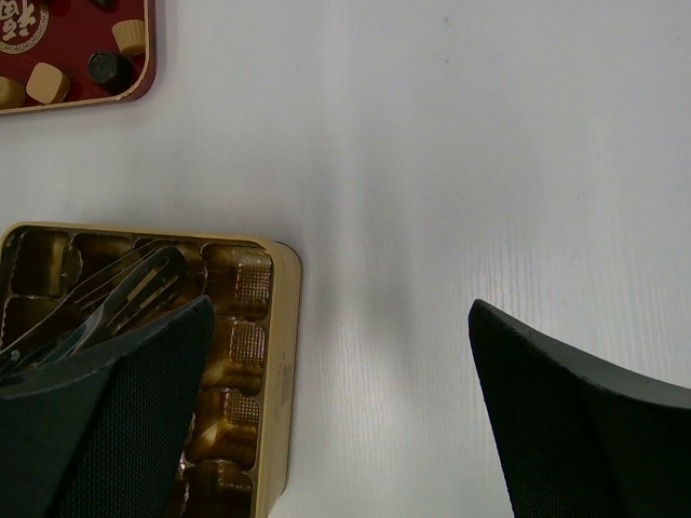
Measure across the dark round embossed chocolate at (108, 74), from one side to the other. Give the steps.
Real size ≈ 2.5 cm
Edge pixels: (102, 86), (118, 55)
Size in pixels = √((118 - 102)² + (86 - 55)²) = 35 px
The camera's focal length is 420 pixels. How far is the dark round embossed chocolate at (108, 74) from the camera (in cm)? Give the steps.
Depth = focal length · real size / size in pixels = 420 · 2.5 / 35 = 30.0 cm
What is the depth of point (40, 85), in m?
0.30
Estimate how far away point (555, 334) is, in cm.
26.4
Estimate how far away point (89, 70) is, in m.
0.30
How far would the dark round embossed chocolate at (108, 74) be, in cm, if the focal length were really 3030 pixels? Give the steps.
Depth = focal length · real size / size in pixels = 3030 · 2.5 / 35 = 216.4 cm
